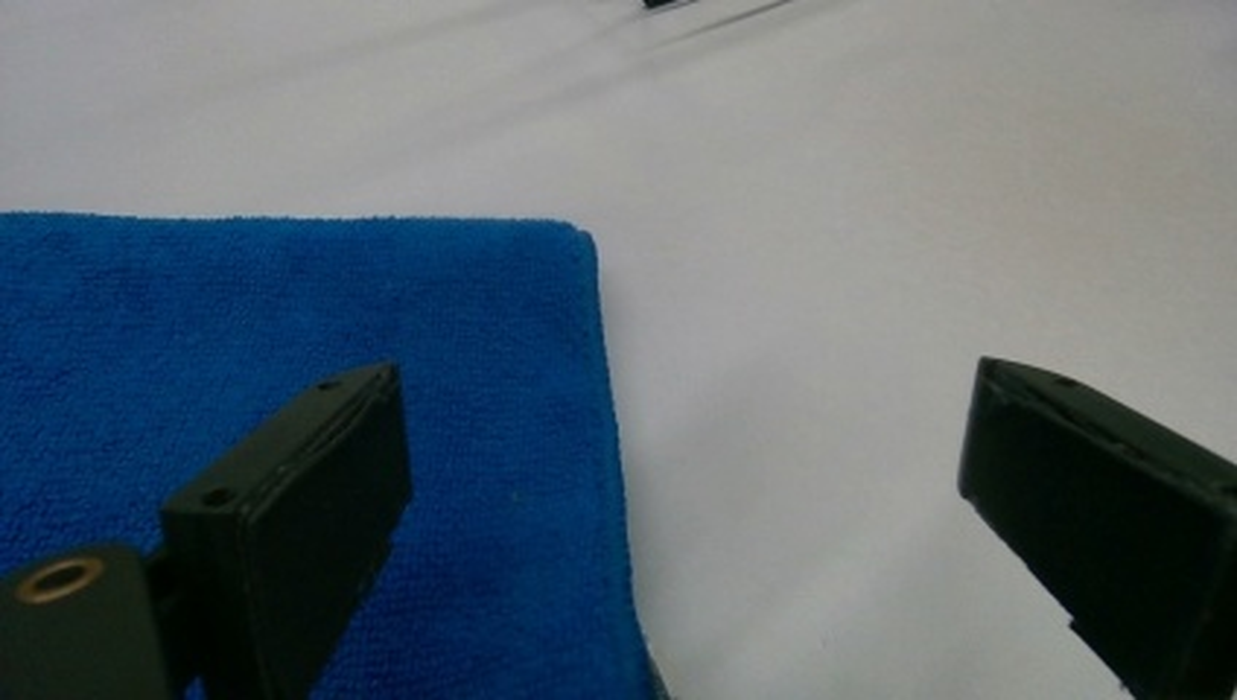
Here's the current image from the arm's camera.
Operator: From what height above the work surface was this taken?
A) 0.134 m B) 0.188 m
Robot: A)
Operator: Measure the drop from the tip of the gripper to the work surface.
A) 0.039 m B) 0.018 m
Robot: A)
